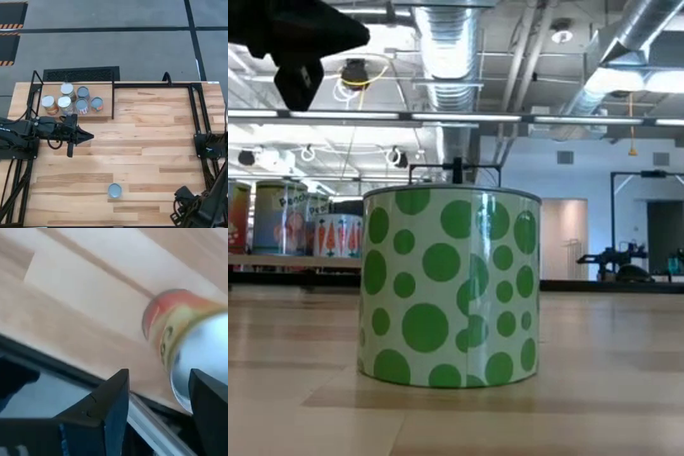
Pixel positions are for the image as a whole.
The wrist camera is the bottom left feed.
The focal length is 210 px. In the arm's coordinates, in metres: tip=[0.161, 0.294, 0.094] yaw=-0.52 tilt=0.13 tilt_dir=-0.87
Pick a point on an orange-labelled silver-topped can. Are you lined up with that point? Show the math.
Orange-labelled silver-topped can: pixel (213, 348)
Going straight down, the gripper lands at: (137, 319)
Gap right in the picture ≈ 0.039 m
Gap up in the picture ≈ 0.006 m (measured parallel to the ground, though from here the point appears below the landing spot)
Picture right, in the arm's axes = (cos(yaw), sin(yaw)) = (cos(-0.52), sin(-0.52)) = (0.868, -0.497)
Picture up, in the arm's axes = (-sin(yaw), cos(yaw)) = (0.497, 0.868)
Move = gap right · picture right + gap up · picture up = 0.039 · (0.868, -0.497) + 0.006 · (0.497, 0.868) = (0.037, -0.014) m
Goal = tip + move = (0.161, 0.294) + (0.037, -0.014) = (0.198, 0.280) m
Distance to move = √(0.037² + (-0.014)²) = 0.040 m
Lined up (within 0.02 m)? 0.040 ≥ 0.02, so no
